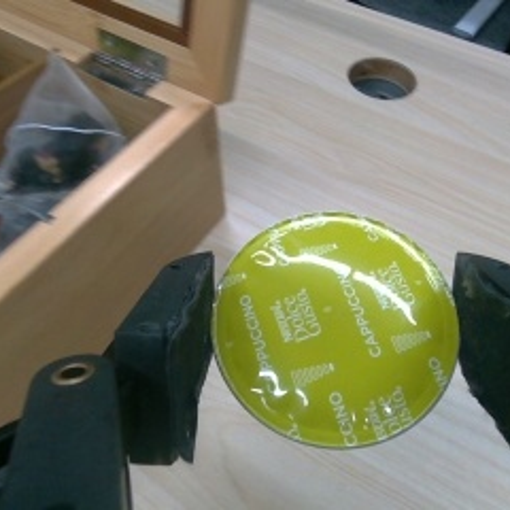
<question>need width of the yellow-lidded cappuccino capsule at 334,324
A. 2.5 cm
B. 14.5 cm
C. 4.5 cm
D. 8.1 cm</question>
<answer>C. 4.5 cm</answer>
